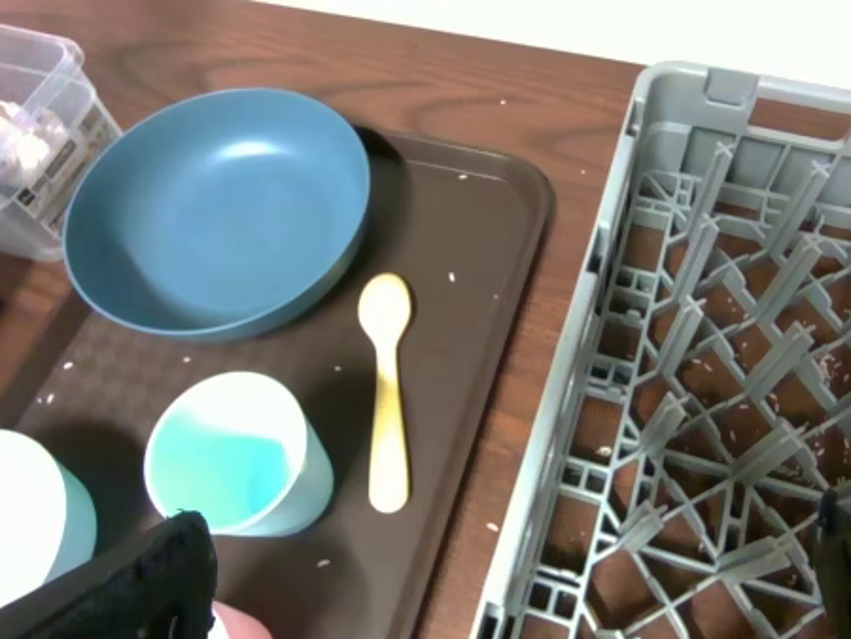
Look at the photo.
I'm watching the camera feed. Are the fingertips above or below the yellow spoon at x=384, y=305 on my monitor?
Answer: below
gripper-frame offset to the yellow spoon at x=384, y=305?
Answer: 8.0 cm left, 7.9 cm down, 30.7 cm forward
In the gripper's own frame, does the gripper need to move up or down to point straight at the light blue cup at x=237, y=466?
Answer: down
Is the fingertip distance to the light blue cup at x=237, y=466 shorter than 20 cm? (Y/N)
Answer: N
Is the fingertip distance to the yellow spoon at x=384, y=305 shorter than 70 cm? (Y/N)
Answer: Y
